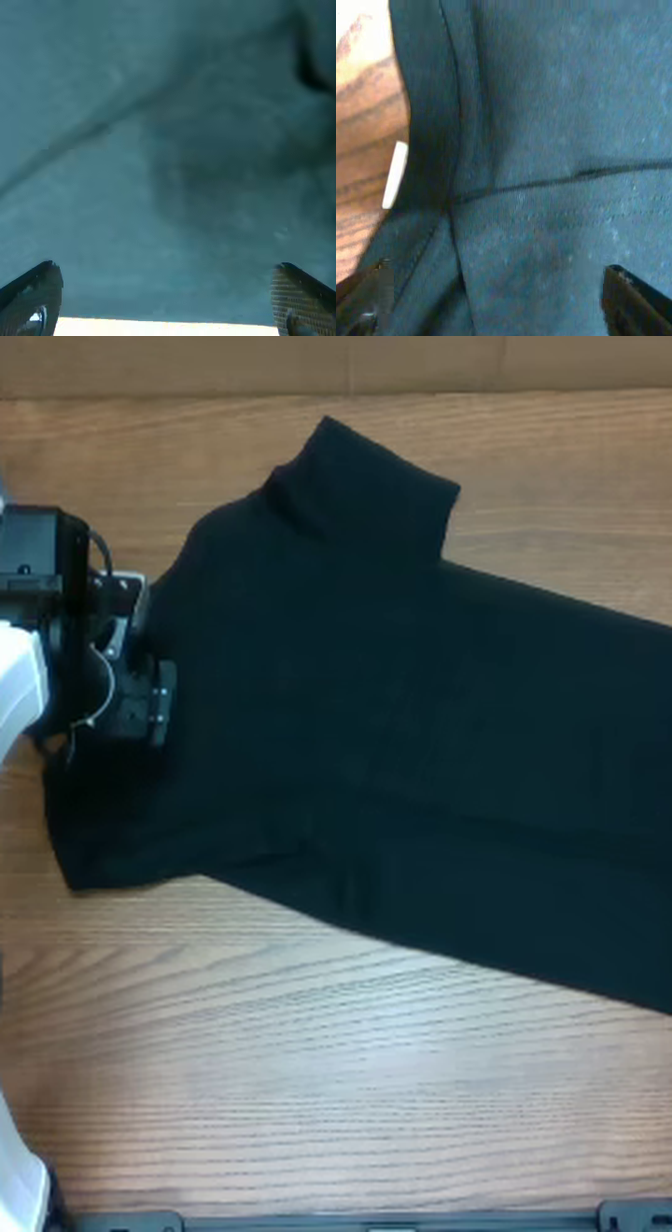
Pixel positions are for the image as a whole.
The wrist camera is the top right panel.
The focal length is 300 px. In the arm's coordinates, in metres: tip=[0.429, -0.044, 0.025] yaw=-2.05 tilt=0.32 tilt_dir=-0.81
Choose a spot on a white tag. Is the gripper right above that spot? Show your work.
White tag: pixel (394, 174)
Where the gripper would land: (488, 236)
Offset right in the picture ≈ -0.037 m
Offset up in the picture ≈ 0.027 m
Picture right, in the arm's axes = (cos(yaw), sin(yaw)) = (cos(-2.05), sin(-2.05)) = (-0.461, -0.887)
Picture up, in the arm's axes = (-sin(yaw), cos(yaw)) = (0.887, -0.461)
Move = offset right · picture right + offset up · picture up = -0.037 · (-0.461, -0.887) + 0.027 · (0.887, -0.461) = (0.041, 0.020) m
New position = tip + move = (0.429, -0.044) + (0.041, 0.020) = (0.470, -0.024) m
Length of the move = √(0.041² + 0.020²) = 0.046 m
Lined up (within 0.02 m)? 0.046 ≥ 0.02, so no
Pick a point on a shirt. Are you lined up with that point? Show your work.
Shirt: pixel (621, 140)
Where the gripper would land: (488, 236)
Offset right in the picture ≈ 0.055 m
Offset up in the picture ≈ 0.041 m
Picture right, in the arm's axes = (cos(yaw), sin(yaw)) = (cos(-2.05), sin(-2.05)) = (-0.461, -0.887)
Picture up, in the arm's axes = (-sin(yaw), cos(yaw)) = (0.887, -0.461)
Move = offset right · picture right + offset up · picture up = 0.055 · (-0.461, -0.887) + 0.041 · (0.887, -0.461) = (0.011, -0.068) m
New position = tip + move = (0.429, -0.044) + (0.011, -0.068) = (0.440, -0.112) m
Length of the move = √(0.011² + (-0.068)²) = 0.069 m
Lined up (within 0.02 m)? 0.069 ≥ 0.02, so no
